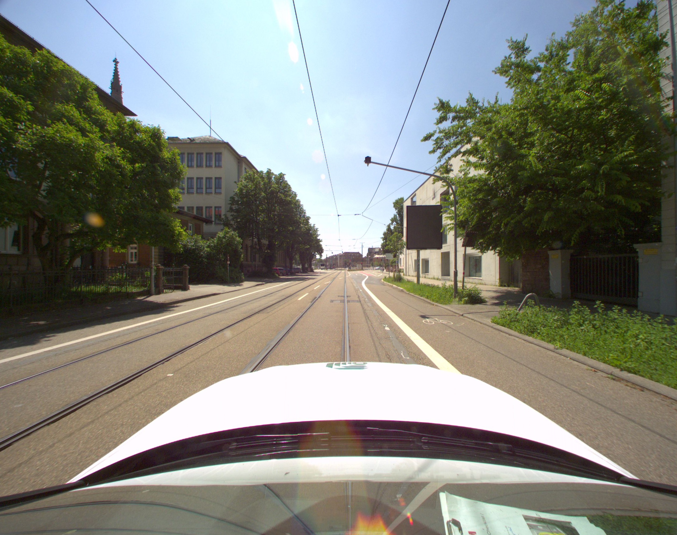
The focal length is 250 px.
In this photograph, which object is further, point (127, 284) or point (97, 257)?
point (97, 257)

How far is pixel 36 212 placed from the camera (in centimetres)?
770

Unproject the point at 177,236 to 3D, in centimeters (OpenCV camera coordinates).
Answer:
(-824, -147, 1257)

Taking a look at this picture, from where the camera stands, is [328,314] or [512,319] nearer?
[512,319]

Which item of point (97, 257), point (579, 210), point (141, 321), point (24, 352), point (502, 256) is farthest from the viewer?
point (97, 257)

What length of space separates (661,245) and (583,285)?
460 cm

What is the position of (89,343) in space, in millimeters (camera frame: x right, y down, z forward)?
(-5483, 1645, 5485)

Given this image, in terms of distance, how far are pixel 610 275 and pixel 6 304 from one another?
24399 millimetres

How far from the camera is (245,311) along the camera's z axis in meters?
8.90

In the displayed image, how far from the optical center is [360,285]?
21.0 meters

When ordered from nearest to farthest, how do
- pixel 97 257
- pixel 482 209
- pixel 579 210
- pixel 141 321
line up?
pixel 141 321, pixel 579 210, pixel 482 209, pixel 97 257

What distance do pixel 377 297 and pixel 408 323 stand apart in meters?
6.32

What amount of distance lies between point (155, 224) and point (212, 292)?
647 centimetres

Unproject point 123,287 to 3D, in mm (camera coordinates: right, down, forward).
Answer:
(-12530, 1214, 14477)

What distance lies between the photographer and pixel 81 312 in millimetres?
9377

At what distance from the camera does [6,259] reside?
12677 millimetres

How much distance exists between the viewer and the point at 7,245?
509 inches

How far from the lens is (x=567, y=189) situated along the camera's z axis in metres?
8.17

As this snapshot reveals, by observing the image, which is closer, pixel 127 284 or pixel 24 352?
pixel 24 352

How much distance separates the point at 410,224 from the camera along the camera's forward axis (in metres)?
18.0

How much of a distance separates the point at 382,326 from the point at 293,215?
100ft

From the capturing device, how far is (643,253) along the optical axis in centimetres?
766

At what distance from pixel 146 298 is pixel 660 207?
20180mm
